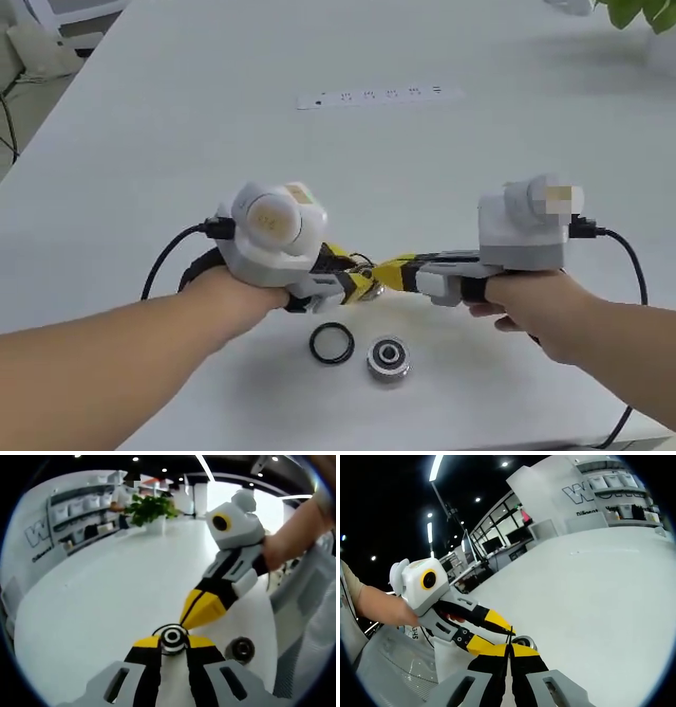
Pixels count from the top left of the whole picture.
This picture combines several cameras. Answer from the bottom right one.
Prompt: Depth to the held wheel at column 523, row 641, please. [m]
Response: 0.138m.

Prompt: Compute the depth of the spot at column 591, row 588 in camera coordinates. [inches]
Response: 7.1in.

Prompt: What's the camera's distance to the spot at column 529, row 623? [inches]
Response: 7.7in.

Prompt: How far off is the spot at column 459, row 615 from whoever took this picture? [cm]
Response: 16.5cm.

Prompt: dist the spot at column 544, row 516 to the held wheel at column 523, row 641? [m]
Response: 2.411m.

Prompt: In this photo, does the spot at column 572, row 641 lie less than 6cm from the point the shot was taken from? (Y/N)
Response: N.

